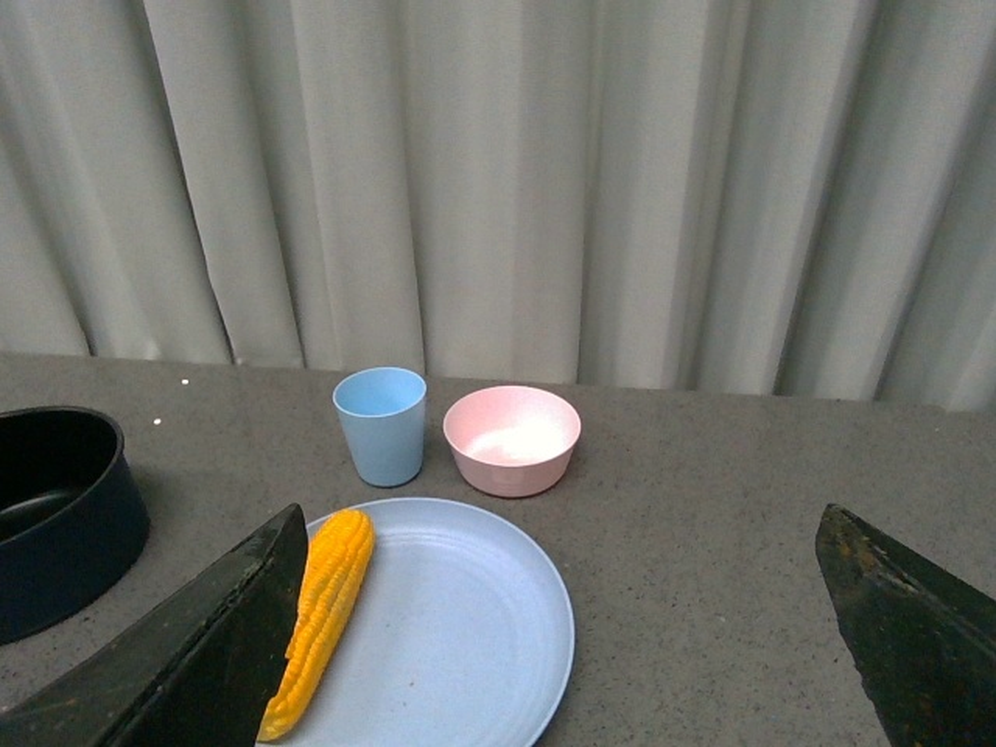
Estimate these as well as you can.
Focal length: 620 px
To aim at the plate at (452, 638), where should the TCP go, across and up or down (millimeters)? Left 39 mm, down 275 mm.
From the hand camera, give the corn at (318, 615)'s vertical offset from the gripper centerline. Report lengths in millimeters. Down 236 mm.
Do I correct left or right to get aligned with the corn at (318, 615)? Left.
The corn at (318, 615): still ahead of the fingertips after they advance 300 mm in the direction they face? True or false? False.
How far does the arm still need to advance before the fingertips are even with the plate at (452, 638) (millimeters)? 187 mm.
